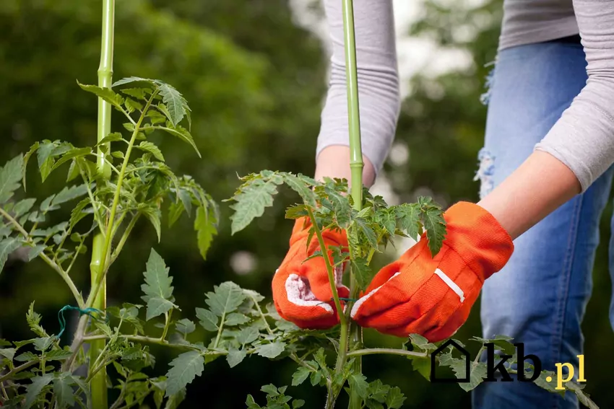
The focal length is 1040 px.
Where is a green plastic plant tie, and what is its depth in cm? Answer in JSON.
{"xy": [74, 309], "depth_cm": 125.7}
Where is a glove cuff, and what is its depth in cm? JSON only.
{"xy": [477, 238], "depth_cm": 128.4}
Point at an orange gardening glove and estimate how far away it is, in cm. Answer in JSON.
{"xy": [437, 278], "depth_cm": 127.3}
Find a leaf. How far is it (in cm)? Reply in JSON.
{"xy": [157, 286], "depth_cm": 128.2}
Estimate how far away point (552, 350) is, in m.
1.62
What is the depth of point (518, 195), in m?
1.33
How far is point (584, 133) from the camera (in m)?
1.34
